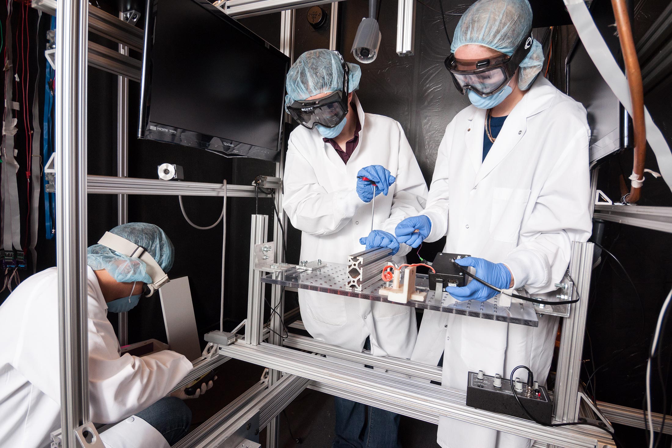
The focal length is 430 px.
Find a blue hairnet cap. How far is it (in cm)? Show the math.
Pixel: (128, 263)
Opposite edges: (87, 264), (172, 243)
Size in pixels = sqrt((172 - 87)^2 + (264 - 243)^2) = 88 px
Actual size ≈ 27.7 cm
Depth = focal length * actual size / size in pixels = 430 * 27.7 / 88 = 135.4 cm
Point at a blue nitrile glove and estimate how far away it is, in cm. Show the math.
Pixel: (484, 274)
Opposite edges: (447, 292), (509, 270)
Size in pixels = sqrt((509 - 447)^2 + (292 - 270)^2) = 66 px
Actual size ≈ 18.0 cm
Depth = focal length * actual size / size in pixels = 430 * 18.0 / 66 = 117.3 cm
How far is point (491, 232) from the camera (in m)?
1.48
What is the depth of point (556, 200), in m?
1.36
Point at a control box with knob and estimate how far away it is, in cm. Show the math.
Pixel: (505, 398)
Opposite edges: (467, 386), (552, 408)
Size in pixels = sqrt((552 - 467)^2 + (408 - 386)^2) = 88 px
Actual size ≈ 24.2 cm
Depth = focal length * actual size / size in pixels = 430 * 24.2 / 88 = 118.2 cm
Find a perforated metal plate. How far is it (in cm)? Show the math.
Pixel: (432, 303)
Opposite edges: (263, 277), (535, 317)
Size in pixels = sqrt((535 - 263)^2 + (317 - 277)^2) = 275 px
Actual size ≈ 78.3 cm
Depth = focal length * actual size / size in pixels = 430 * 78.3 / 275 = 122.4 cm
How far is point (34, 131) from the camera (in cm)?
193.0
